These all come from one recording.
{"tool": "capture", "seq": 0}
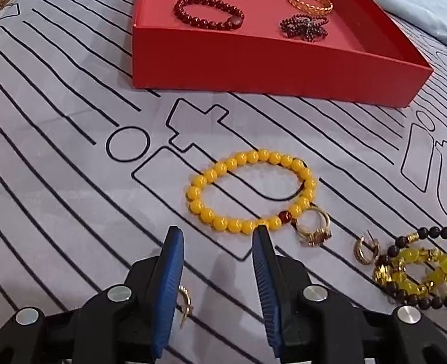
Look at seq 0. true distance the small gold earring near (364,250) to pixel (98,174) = 16.0 centimetres
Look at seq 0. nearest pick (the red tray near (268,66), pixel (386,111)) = the red tray near (268,66)
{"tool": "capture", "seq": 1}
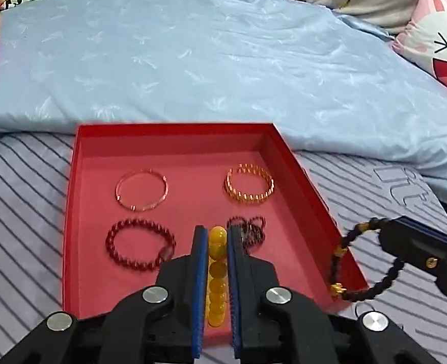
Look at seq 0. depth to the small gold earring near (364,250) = 17.2 centimetres
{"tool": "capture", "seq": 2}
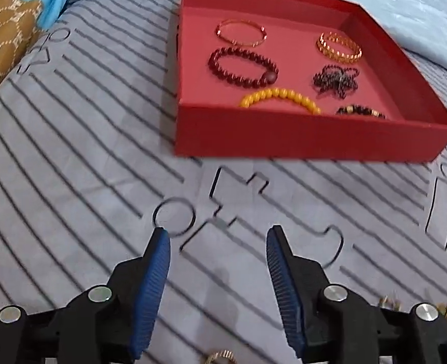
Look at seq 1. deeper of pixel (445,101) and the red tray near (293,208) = pixel (445,101)
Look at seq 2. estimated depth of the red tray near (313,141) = 21.1 centimetres
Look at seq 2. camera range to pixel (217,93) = 25.7 centimetres
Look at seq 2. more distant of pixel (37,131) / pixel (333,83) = pixel (333,83)
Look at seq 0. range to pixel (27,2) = 23.0 centimetres
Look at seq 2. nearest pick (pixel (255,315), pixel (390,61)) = pixel (255,315)
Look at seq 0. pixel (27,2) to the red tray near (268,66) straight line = 24.9 centimetres
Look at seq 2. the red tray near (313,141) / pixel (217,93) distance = 9.5 centimetres
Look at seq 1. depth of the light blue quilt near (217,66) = 51.0 centimetres
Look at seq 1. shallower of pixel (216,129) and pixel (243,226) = pixel (243,226)
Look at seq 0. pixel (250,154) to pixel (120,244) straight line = 9.1 centimetres
